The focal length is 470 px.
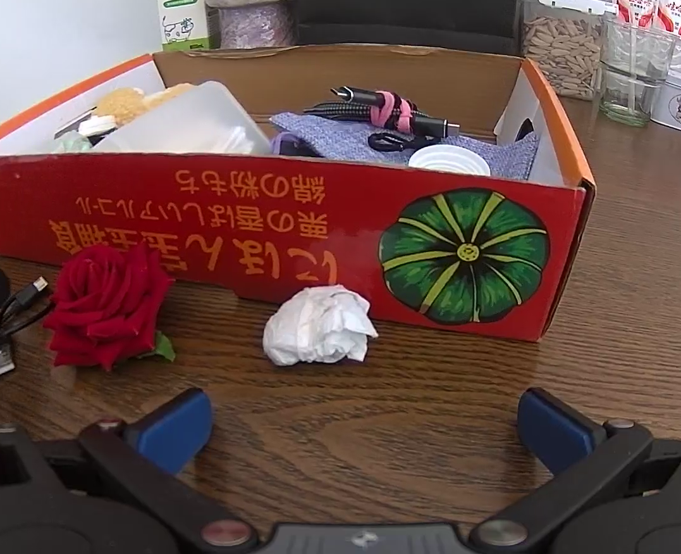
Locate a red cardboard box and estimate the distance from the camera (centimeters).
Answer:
[264,231], 17.6 centimeters

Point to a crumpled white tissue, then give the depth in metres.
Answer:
(317, 325), 0.164 metres

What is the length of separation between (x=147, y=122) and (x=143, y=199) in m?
0.053

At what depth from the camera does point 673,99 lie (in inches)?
16.20

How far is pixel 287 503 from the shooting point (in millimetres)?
132

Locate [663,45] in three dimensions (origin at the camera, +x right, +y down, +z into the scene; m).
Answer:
(0.342, -0.252, 0.370)

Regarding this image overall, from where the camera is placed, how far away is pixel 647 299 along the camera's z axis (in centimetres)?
19.9

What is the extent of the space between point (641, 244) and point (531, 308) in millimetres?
130

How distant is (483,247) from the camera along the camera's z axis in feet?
0.513

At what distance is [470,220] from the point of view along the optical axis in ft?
0.493

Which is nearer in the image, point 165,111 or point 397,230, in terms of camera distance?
point 397,230

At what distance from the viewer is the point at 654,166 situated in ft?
1.086

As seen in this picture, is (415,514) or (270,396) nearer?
(415,514)

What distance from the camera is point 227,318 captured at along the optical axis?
0.197 meters

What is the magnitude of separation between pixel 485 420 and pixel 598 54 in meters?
0.490

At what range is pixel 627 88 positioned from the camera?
40.9cm

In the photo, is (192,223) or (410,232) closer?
(410,232)

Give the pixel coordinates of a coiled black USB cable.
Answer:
[11, 325]

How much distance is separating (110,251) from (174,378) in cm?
5.9

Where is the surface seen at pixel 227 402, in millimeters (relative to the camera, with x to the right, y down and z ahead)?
(-41, 46, 164)
